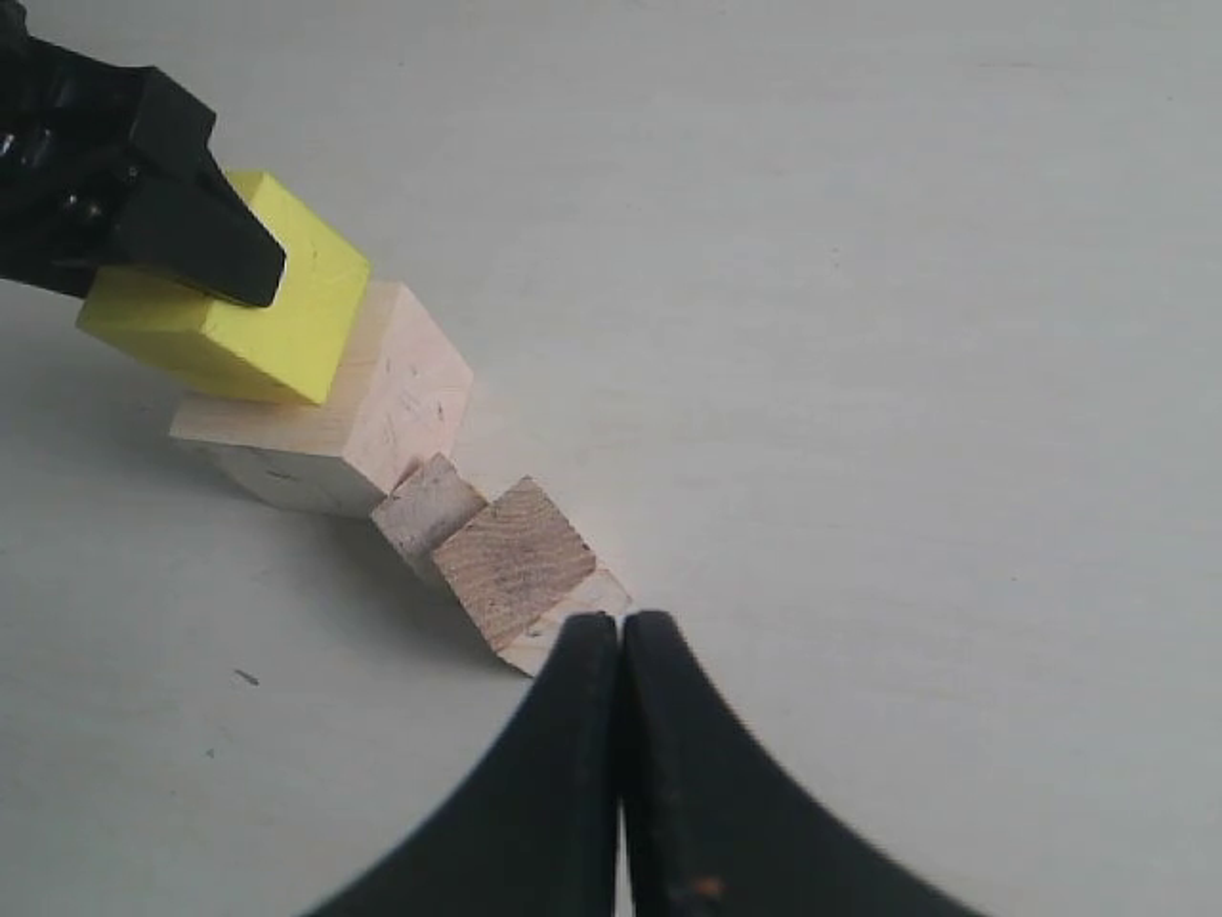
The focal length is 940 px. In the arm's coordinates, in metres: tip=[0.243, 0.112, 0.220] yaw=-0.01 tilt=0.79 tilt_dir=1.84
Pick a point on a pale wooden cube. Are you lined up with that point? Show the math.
Pale wooden cube: pixel (333, 459)
Where the gripper would land, going straight down: (778, 774)
Gap right in the image ≈ -0.153 m
Gap up in the image ≈ 0.106 m
Image right, in the arm's axes = (cos(yaw), sin(yaw)) = (cos(-0.01), sin(-0.01)) = (1.000, -0.010)
Image up, in the arm's axes = (-sin(yaw), cos(yaw)) = (0.010, 1.000)
Move = gap right * image right + gap up * image up = -0.153 * (1.000, -0.010) + 0.106 * (0.010, 1.000) = (-0.152, 0.108) m
Target = tip + move = (0.243, 0.112) + (-0.152, 0.108) = (0.091, 0.220) m
Length of the move = sqrt((-0.152)^2 + 0.108^2) = 0.186 m
Lined up (within 0.02 m)? 0.186 >= 0.02, so no
